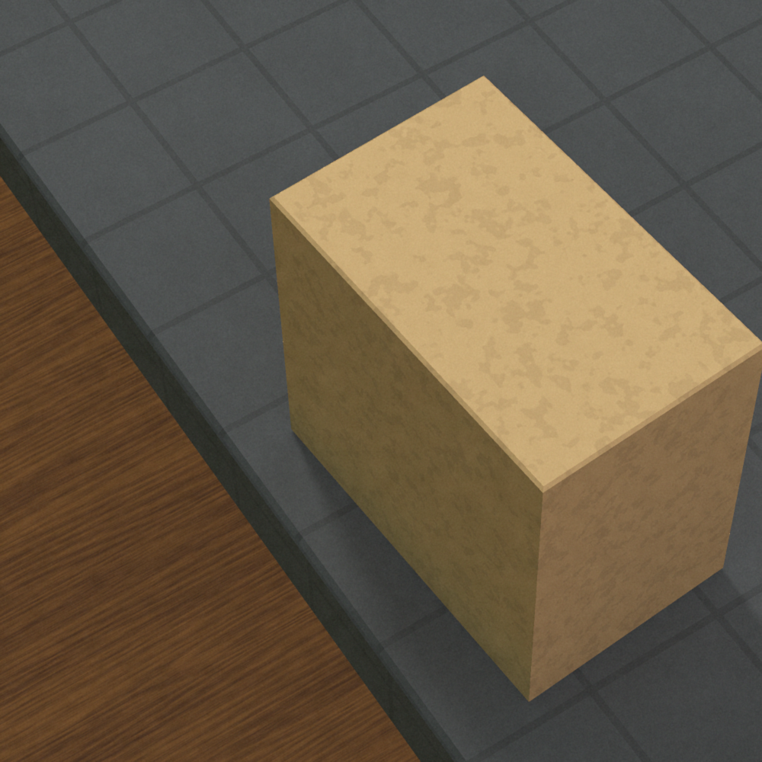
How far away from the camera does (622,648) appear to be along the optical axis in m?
0.566

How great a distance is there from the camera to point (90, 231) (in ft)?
2.118

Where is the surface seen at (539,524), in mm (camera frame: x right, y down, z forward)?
(34, 31, 492)

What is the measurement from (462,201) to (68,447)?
110.4 cm

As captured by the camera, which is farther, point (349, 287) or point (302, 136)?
point (302, 136)

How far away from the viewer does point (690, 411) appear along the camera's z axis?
0.499 m

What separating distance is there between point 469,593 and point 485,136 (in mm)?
109

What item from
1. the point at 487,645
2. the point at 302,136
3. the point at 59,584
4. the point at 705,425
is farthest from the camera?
the point at 59,584

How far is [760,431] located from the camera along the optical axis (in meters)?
0.602

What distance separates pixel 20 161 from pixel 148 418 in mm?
956

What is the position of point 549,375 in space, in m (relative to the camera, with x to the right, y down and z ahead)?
(0.036, -0.001, 0.496)

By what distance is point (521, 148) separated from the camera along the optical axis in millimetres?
533

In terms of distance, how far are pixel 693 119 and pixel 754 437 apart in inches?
4.34

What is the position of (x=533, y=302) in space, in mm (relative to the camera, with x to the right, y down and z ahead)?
(34, -17, 508)

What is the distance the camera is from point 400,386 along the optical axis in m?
0.519

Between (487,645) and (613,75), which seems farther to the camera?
(613,75)

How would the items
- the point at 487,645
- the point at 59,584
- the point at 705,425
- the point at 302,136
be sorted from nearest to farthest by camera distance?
1. the point at 705,425
2. the point at 487,645
3. the point at 302,136
4. the point at 59,584

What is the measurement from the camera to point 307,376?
0.571 meters

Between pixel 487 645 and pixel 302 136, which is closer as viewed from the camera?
pixel 487 645

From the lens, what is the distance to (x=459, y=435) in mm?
504

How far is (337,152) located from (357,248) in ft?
0.483

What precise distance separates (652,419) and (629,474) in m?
0.017

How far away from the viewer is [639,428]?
0.489 metres
